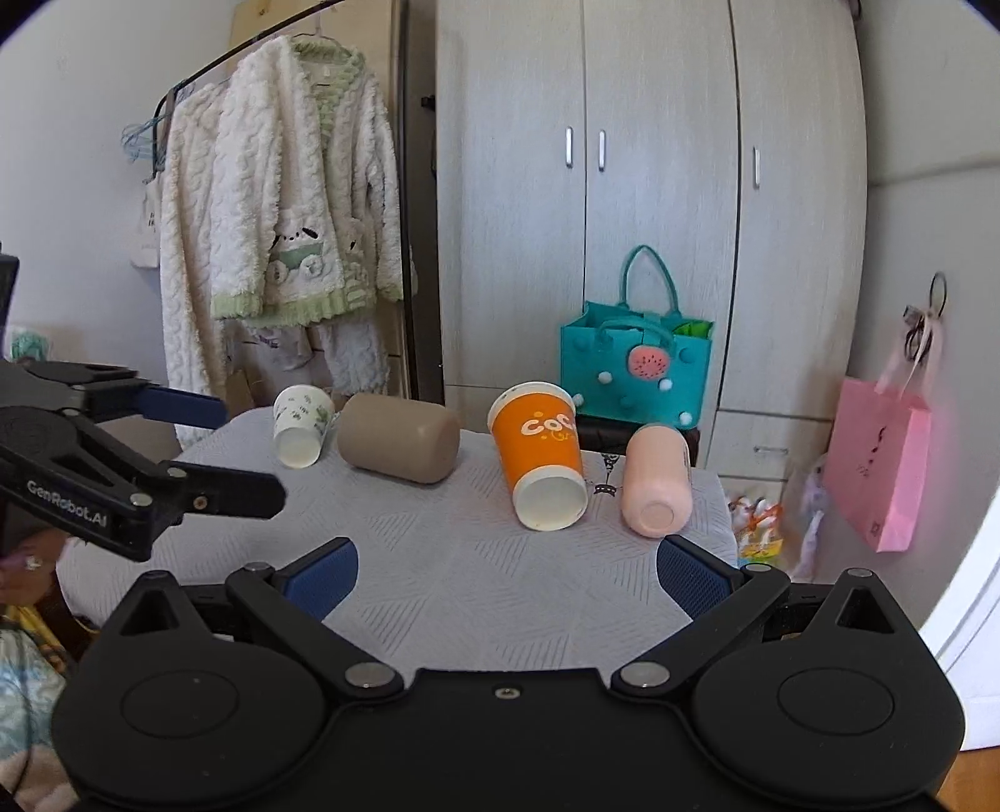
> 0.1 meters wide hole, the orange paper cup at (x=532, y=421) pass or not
Yes
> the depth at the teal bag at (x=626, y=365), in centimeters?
87.6 centimeters
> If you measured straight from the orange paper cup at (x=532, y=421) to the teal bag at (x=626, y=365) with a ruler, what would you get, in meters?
0.525 meters
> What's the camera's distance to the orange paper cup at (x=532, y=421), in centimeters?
41.1 centimeters
